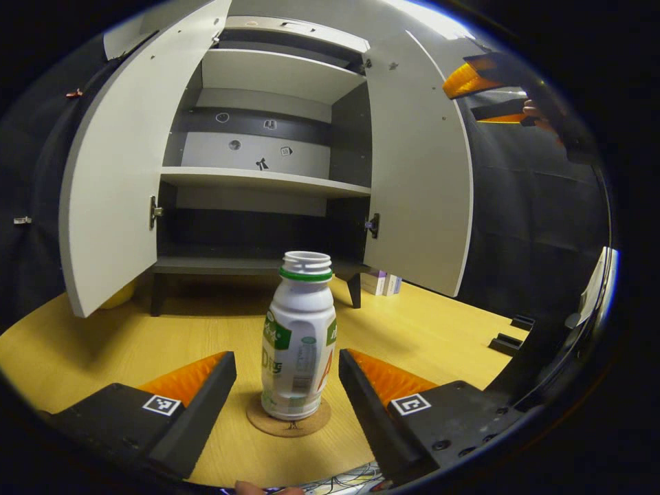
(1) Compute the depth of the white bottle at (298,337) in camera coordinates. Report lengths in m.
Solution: I'd estimate 0.150 meters.
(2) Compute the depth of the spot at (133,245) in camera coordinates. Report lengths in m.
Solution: I'd estimate 0.214 meters.
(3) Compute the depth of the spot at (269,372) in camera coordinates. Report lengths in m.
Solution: I'd estimate 0.163 meters.
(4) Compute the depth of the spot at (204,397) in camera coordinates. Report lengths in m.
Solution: I'd estimate 0.072 meters.
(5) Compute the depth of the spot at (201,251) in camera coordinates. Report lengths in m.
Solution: I'd estimate 0.470 meters.
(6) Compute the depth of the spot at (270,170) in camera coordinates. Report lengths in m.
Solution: I'd estimate 0.662 meters.
